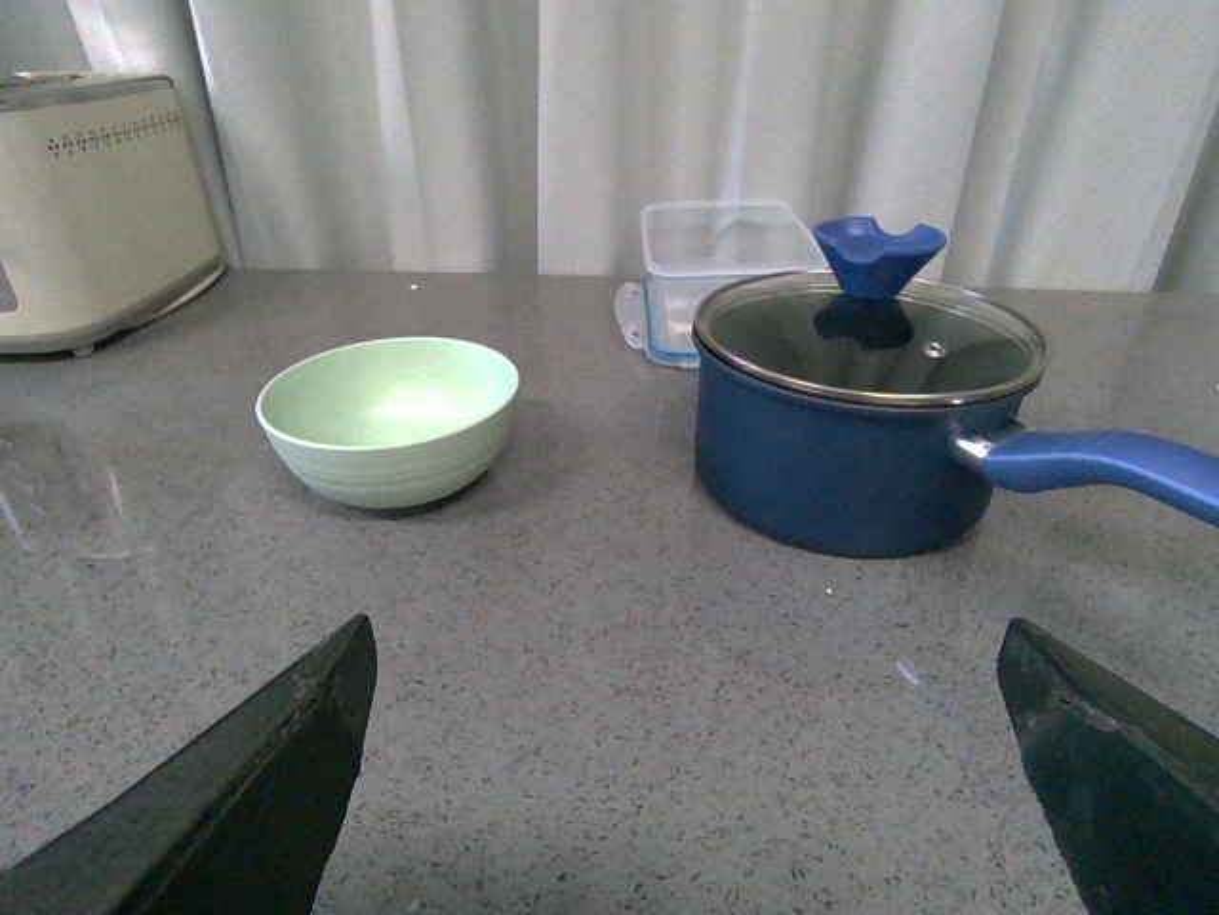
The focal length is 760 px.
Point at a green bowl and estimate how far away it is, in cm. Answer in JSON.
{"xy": [383, 424], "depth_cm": 44.6}
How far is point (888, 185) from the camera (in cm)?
67.8
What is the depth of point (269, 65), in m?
0.657
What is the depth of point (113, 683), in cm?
29.4
